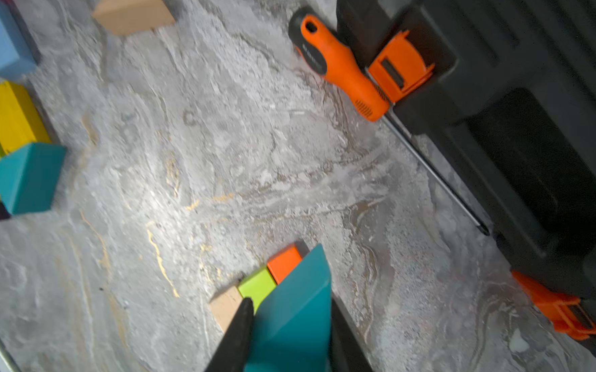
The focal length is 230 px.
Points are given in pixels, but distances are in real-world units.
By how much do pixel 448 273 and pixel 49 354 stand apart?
376 mm

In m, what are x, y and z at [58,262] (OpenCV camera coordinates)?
(-0.217, 0.065, 0.196)

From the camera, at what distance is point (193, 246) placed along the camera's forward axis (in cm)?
20.6

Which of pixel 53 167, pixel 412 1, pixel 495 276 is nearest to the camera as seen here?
pixel 412 1

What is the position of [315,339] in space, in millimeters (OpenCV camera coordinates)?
(5, 44, 71)

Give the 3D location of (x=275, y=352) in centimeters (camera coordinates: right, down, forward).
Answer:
(-0.7, 4.7, 6.9)

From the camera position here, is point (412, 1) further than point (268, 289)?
No

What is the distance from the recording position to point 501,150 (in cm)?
18.6

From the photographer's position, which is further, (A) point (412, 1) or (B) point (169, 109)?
(B) point (169, 109)

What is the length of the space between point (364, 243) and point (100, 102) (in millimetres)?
273

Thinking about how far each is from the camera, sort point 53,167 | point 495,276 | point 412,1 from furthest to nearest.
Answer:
point 495,276 > point 53,167 > point 412,1

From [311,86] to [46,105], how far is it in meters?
0.24

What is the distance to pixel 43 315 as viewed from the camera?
0.20 meters

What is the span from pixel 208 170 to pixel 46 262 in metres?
0.17

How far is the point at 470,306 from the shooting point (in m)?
0.23

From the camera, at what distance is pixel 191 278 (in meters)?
0.21

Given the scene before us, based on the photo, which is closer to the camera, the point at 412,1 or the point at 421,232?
the point at 412,1

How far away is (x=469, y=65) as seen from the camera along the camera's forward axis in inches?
5.65

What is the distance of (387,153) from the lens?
0.22 meters

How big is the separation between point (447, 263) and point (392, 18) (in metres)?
0.21

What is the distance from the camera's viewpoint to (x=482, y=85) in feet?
0.48

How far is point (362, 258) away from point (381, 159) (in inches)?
3.56

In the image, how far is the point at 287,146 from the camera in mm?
212
